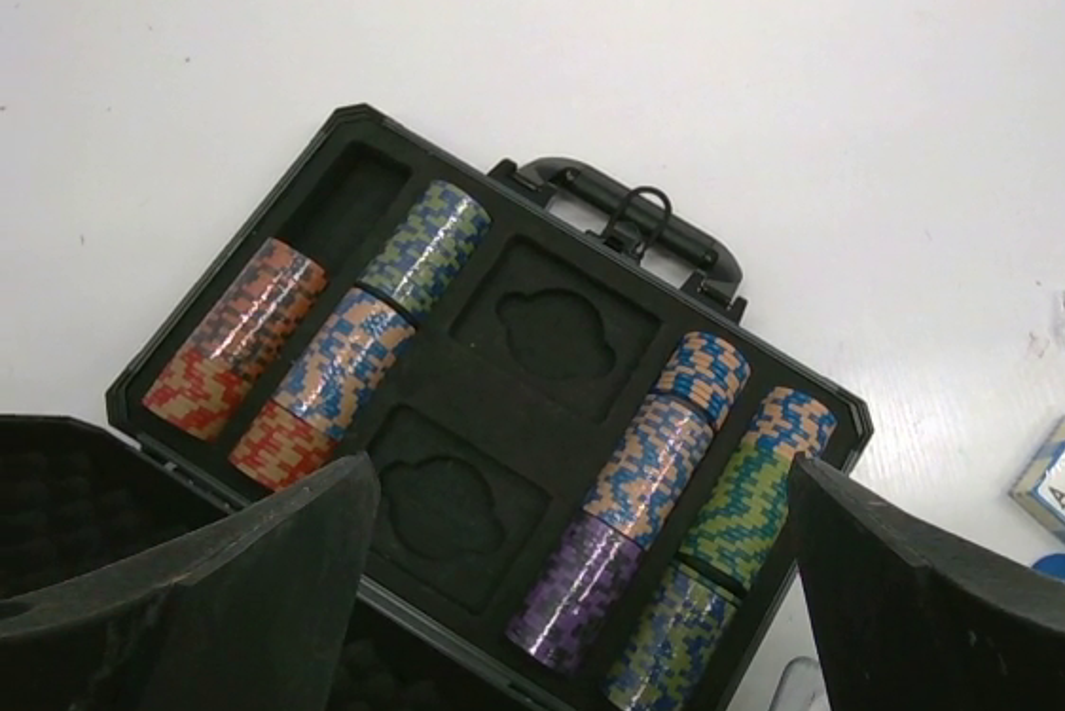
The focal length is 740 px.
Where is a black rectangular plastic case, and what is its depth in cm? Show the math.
Pixel: (499, 416)
Edges: (370, 632), (634, 193)
Apparent size = √((634 − 370)² + (632 − 193)²) = 512 px
True size ≈ 27.2 cm
Distance = focal length × true size ÷ apparent size = 740 × 27.2 ÷ 512 = 39.3 cm
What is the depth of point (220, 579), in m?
0.092
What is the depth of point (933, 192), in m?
0.476
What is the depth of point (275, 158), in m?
0.448
